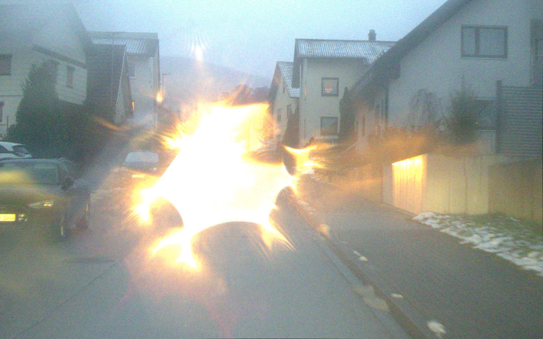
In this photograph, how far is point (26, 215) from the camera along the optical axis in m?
15.7

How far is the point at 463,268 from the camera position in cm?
1186

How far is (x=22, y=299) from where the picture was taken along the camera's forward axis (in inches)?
386

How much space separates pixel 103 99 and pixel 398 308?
45039mm

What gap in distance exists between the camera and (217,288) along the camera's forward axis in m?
10.7

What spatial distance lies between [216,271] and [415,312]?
4152mm

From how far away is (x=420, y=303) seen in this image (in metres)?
9.12

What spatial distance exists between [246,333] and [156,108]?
70266 millimetres

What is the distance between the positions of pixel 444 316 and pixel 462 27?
30.6m

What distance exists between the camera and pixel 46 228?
1577cm

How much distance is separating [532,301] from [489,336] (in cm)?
199

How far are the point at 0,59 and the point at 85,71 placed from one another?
5.72 metres

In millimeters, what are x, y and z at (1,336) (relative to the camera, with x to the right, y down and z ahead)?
(-2151, 1363, 7782)

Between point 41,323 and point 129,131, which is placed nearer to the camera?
point 41,323

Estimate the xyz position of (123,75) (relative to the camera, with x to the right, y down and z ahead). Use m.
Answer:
(-9.97, -6.10, 65.98)

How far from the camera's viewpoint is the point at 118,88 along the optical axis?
65.2 meters

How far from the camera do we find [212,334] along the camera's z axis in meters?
7.91

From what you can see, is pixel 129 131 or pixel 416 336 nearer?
pixel 416 336

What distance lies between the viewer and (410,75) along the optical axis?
37547 mm

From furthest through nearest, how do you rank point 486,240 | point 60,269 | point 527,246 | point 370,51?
point 370,51
point 486,240
point 527,246
point 60,269

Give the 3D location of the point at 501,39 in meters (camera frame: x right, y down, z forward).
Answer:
(9.11, -4.93, 38.16)

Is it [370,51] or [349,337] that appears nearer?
[349,337]

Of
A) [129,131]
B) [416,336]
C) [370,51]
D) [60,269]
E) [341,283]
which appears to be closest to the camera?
[416,336]
